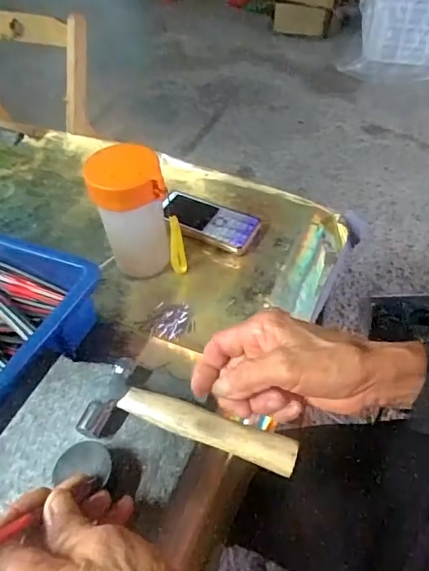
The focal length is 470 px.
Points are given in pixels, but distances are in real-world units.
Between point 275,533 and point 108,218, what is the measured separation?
33.1 centimetres

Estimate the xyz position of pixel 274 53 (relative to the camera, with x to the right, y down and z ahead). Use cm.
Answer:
(25.5, -99.4, 196.9)

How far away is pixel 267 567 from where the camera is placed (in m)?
0.43

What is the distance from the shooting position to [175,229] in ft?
1.55

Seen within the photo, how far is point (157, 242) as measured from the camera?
0.48 m

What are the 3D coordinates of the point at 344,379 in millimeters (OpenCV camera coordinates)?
(77, 56, 278)

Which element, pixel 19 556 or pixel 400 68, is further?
pixel 400 68

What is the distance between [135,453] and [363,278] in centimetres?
100.1

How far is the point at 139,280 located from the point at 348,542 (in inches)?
12.57

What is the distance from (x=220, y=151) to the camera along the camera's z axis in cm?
155.0

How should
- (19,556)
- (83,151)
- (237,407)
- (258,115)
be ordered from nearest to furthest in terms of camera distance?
1. (19,556)
2. (237,407)
3. (83,151)
4. (258,115)

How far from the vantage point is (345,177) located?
4.950 feet

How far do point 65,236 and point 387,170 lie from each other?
1303mm

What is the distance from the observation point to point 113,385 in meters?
0.35

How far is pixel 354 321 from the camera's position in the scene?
1.13m

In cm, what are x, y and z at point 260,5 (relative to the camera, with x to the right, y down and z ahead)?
(21.4, -131.8, 215.3)

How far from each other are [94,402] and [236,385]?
0.11 meters

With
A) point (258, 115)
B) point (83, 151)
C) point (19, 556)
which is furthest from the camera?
point (258, 115)

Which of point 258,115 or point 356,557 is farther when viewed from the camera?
point 258,115

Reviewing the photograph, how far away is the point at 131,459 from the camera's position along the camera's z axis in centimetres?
33.0

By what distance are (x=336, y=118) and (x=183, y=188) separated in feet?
4.62

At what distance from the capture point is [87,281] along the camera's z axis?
42.7 centimetres
